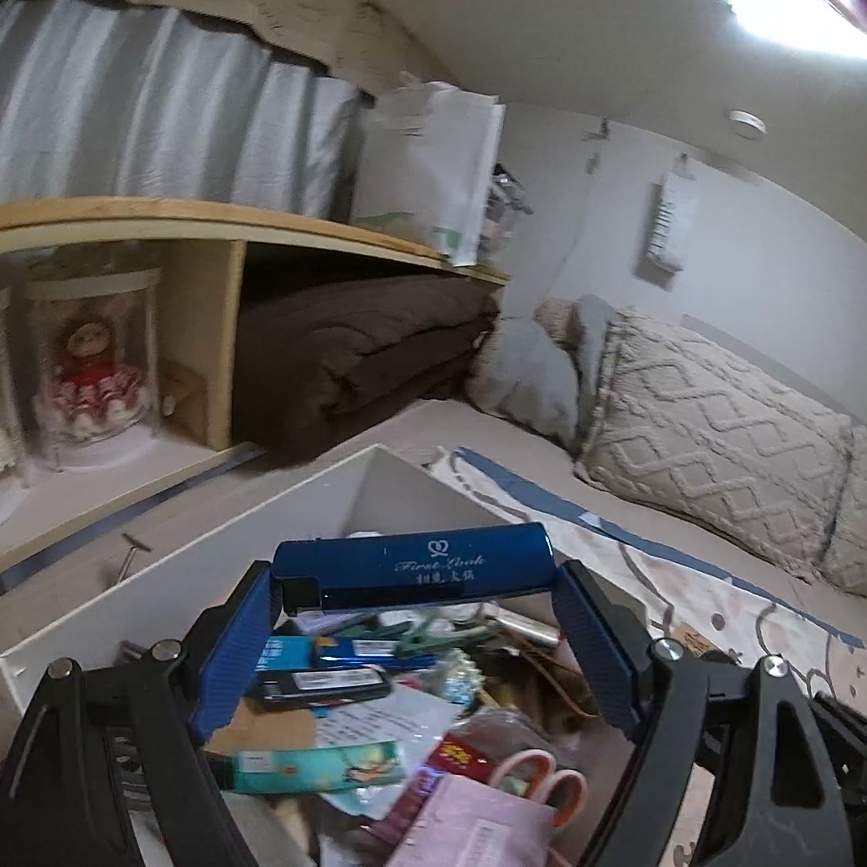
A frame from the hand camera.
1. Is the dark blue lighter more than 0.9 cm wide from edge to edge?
Yes
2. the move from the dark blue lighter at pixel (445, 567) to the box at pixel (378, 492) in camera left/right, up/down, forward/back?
Left 3.8 cm, up 0.2 cm and forward 23.2 cm
